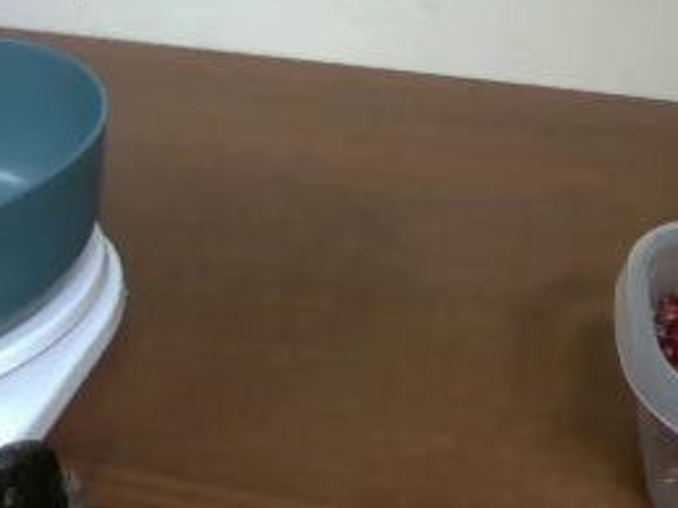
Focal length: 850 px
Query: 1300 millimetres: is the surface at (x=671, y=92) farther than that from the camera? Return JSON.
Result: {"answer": false}
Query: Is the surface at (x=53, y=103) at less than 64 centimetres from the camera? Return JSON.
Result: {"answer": true}
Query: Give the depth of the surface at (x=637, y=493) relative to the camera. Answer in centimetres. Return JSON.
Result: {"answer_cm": 30.4}
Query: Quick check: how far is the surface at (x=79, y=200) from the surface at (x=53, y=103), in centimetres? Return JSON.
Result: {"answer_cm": 7.8}
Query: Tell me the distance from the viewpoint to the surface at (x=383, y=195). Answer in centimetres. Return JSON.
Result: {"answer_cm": 47.8}
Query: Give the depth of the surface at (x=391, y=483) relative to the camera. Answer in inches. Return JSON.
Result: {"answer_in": 12.3}
